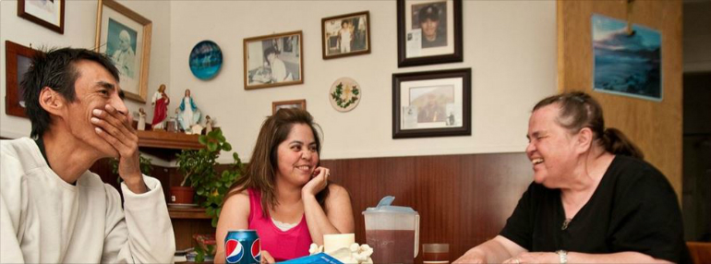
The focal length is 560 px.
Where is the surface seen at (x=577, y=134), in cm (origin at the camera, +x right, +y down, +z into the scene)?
(72, 1, 183)

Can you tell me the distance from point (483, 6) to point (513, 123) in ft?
2.32

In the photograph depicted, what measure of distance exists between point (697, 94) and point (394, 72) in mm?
3919

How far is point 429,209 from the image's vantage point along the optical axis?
3344 mm

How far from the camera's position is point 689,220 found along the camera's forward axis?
17.4ft

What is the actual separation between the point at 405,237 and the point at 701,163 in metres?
5.18

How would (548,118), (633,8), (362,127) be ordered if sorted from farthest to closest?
1. (362,127)
2. (633,8)
3. (548,118)

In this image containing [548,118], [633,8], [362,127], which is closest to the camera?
[548,118]

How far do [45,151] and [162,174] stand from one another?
2.57 m

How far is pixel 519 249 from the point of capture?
6.65 ft

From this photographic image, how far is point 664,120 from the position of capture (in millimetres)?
3025

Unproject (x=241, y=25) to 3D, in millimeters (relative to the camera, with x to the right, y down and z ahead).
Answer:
(-787, -736, 3895)

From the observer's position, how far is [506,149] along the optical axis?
10.5ft

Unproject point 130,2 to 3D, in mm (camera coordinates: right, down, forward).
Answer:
(-1419, -819, 3561)

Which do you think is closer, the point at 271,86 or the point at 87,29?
the point at 87,29

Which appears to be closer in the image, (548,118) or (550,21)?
(548,118)

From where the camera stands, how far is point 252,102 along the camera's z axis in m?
3.82

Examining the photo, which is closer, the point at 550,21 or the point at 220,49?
the point at 550,21

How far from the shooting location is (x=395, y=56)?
3471 millimetres

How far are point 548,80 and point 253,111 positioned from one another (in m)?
1.89

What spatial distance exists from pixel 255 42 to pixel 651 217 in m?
2.81

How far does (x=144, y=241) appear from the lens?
4.37 feet

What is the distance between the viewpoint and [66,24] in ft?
9.94
